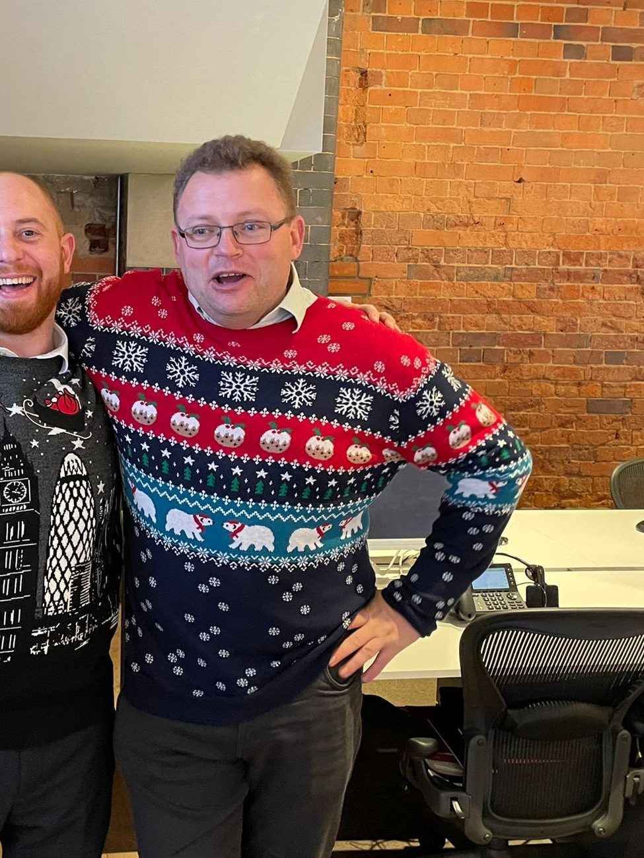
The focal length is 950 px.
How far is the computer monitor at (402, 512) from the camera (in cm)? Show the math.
Opposite edges: (408, 465), (408, 540)
Real size across the line of sight ≈ 20.2 cm
Size in the image = 540 − 465 = 75 px
Depth = focal length × real size / size in the image = 950 × 20.2 / 75 = 255.9 cm
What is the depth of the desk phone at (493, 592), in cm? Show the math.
Opposite edges: (454, 611), (521, 595)
Real size across the line of sight ≈ 17.1 cm
Size in the image = √((521 − 454)² + (611 − 595)²) = 69 px
Depth = focal length × real size / size in the image = 950 × 17.1 / 69 = 235.4 cm
